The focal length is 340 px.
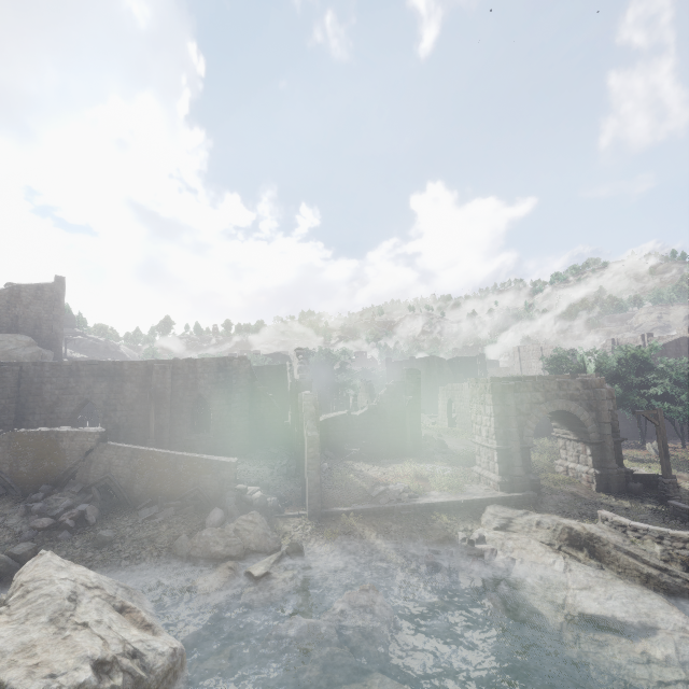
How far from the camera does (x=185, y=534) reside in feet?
44.7

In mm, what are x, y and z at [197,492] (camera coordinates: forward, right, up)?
(16188, -6905, -6956)

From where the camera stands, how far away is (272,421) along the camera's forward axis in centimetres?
2686

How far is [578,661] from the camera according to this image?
9828mm

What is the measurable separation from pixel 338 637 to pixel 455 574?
5.34 metres

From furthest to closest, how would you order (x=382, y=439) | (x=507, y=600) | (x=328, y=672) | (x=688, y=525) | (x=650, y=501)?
1. (x=382, y=439)
2. (x=650, y=501)
3. (x=688, y=525)
4. (x=507, y=600)
5. (x=328, y=672)

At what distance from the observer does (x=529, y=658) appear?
1005 centimetres

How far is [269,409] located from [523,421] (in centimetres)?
1764

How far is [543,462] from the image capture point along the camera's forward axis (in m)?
24.4

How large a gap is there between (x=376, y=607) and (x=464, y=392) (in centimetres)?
3454

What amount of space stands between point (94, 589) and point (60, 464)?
935 cm

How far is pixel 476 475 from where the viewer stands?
20.6 metres

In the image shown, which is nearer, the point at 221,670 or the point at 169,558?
the point at 221,670

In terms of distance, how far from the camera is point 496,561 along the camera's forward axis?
519 inches

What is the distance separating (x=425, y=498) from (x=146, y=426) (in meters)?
20.0

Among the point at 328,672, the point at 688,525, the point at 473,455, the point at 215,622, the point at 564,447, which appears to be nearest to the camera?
the point at 328,672

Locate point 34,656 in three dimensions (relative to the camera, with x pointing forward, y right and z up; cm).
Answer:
(626, -562, -566)

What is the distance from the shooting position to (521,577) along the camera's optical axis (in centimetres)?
1266

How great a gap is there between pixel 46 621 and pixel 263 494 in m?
9.68

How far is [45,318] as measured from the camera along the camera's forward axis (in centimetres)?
5075

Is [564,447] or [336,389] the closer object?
[564,447]

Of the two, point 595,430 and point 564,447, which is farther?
point 564,447

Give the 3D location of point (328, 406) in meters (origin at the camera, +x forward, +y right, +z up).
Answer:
(54.53, -2.47, -9.80)
